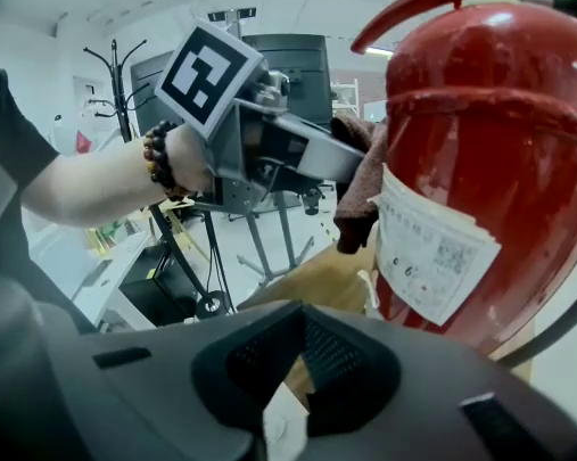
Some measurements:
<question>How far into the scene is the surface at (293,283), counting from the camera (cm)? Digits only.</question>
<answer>43.5</answer>
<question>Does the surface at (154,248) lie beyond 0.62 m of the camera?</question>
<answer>yes</answer>
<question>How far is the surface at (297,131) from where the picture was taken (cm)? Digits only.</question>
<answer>11.6</answer>
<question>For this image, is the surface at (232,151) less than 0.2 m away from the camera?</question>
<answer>yes</answer>
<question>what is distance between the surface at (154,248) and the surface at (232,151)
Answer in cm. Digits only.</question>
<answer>144.9</answer>
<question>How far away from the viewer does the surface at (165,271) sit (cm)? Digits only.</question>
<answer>99.9</answer>
